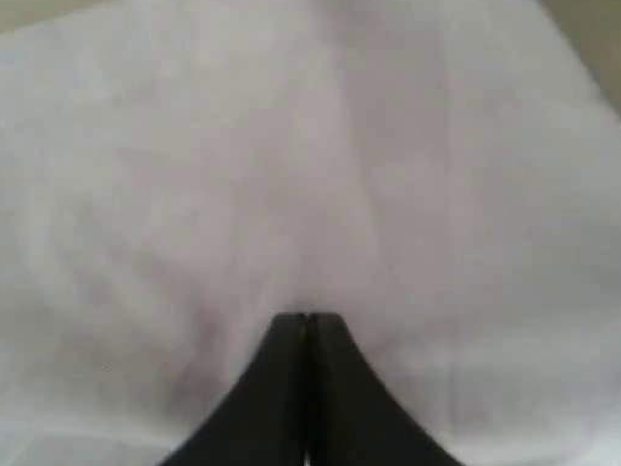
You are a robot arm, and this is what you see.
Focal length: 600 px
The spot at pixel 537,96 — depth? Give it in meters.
Roughly 0.13 m from the viewpoint.
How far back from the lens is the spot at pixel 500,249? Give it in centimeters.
Approximately 13 cm.
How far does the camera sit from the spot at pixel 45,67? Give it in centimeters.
Close to 14 cm.
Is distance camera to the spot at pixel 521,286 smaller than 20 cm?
Yes.
